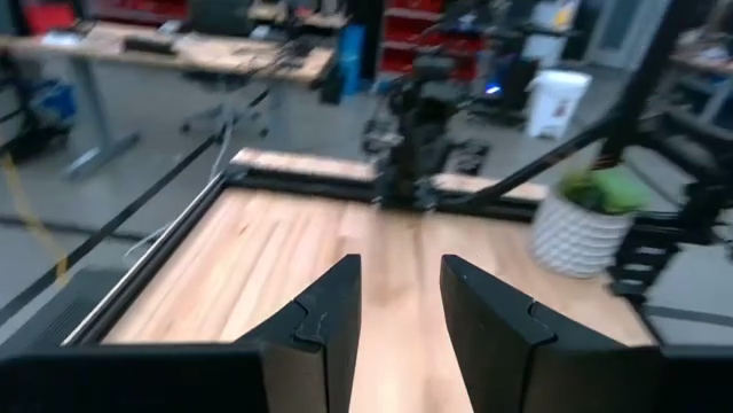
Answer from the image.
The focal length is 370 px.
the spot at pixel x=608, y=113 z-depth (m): 0.64
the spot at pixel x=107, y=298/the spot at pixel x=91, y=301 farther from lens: spot at pixel x=91, y=301
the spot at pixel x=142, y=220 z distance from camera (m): 2.01
